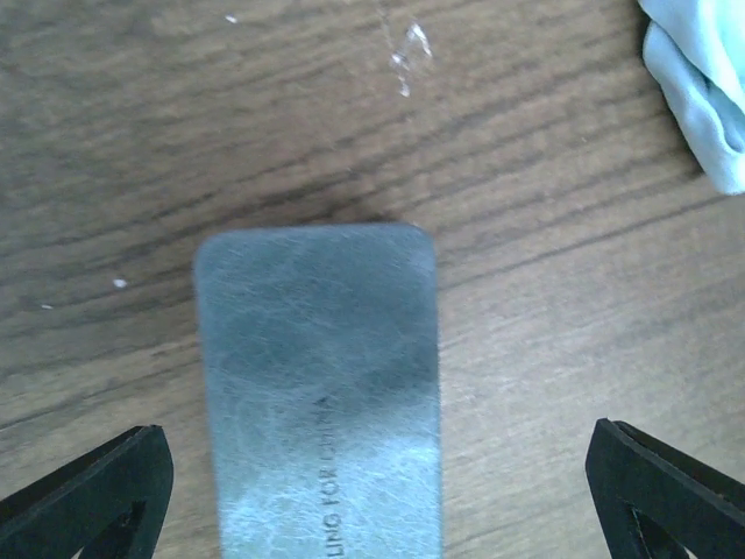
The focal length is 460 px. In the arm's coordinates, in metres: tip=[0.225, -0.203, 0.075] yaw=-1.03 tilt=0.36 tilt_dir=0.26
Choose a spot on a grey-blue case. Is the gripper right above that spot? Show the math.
Grey-blue case: at (319, 315)
Spot straight below the gripper: (368, 400)
Gap right in the picture ≈ -0.013 m
Gap up in the picture ≈ 0.024 m
Picture right, in the arm's axes = (cos(yaw), sin(yaw)) = (cos(-1.03), sin(-1.03)) = (0.515, -0.857)
Picture up, in the arm's axes = (-sin(yaw), cos(yaw)) = (0.857, 0.515)
Move = gap right × picture right + gap up × picture up = -0.013 × (0.515, -0.857) + 0.024 × (0.857, 0.515) = (0.014, 0.024) m
Goal = tip + move = (0.225, -0.203) + (0.014, 0.024) = (0.239, -0.179) m
Length of the move = √(0.014² + 0.024²) = 0.028 m
Lined up (within 0.02 m)? 0.028 ≥ 0.02, so no
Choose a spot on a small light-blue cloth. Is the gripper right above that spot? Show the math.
Small light-blue cloth: at (694, 41)
Spot straight below the gripper: (368, 400)
Gap right in the picture ≈ 0.104 m
Gap up in the picture ≈ 0.104 m
Picture right, in the arm's axes = (cos(yaw), sin(yaw)) = (cos(-1.03), sin(-1.03)) = (0.515, -0.857)
Picture up, in the arm's axes = (-sin(yaw), cos(yaw)) = (0.857, 0.515)
Move = gap right × picture right + gap up × picture up = 0.104 × (0.515, -0.857) + 0.104 × (0.857, 0.515) = (0.143, -0.036) m
Goal = tip + move = (0.225, -0.203) + (0.143, -0.036) = (0.368, -0.239) m
Length of the move = √(0.143² + (-0.036)²) = 0.147 m
Lined up (within 0.02 m)? 0.147 ≥ 0.02, so no
